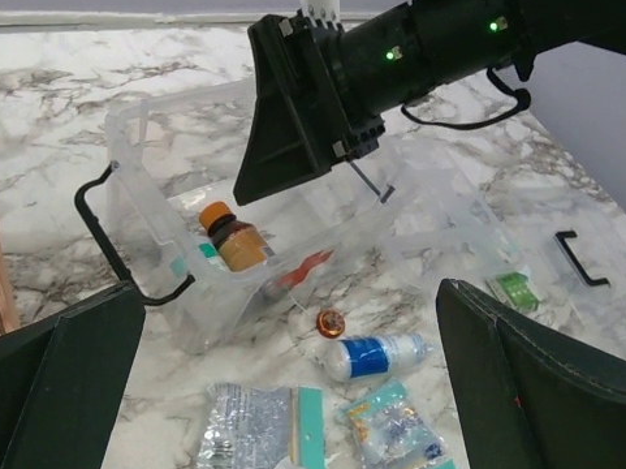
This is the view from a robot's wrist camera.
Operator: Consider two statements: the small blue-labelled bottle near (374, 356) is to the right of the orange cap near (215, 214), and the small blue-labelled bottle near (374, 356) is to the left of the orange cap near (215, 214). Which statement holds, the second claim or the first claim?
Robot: the first claim
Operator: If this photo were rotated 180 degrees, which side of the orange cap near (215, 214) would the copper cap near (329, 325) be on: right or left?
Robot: left
